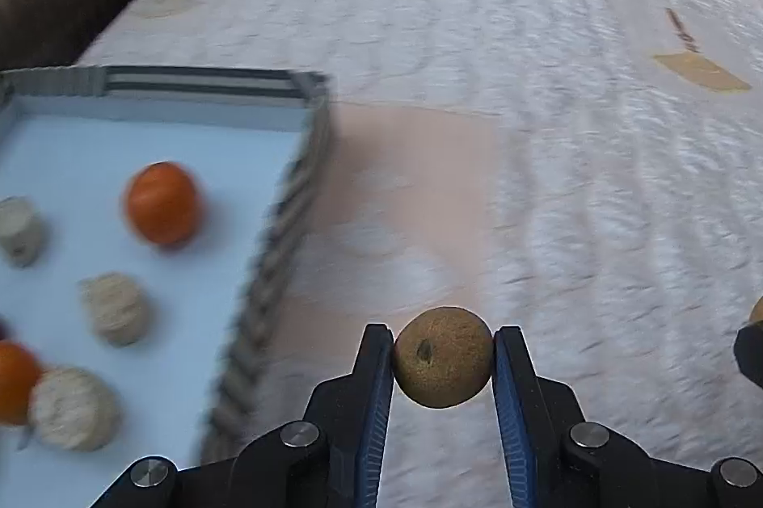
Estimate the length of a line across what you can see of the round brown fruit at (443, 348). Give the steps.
Real span: about 2.4 cm
Edge pixels: (443, 306), (443, 409)
Span in pixels = 409 - 306 = 103 px
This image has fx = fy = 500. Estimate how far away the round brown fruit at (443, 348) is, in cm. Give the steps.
Distance from the camera = focal length * real span / span in pixels = 500 * 2.4 / 103 = 11.7 cm
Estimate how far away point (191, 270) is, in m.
0.182
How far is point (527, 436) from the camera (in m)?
0.082
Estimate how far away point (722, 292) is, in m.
0.193
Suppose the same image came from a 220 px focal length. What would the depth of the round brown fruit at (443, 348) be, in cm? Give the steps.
Distance from the camera = focal length * real span / span in pixels = 220 * 2.4 / 103 = 5.1 cm
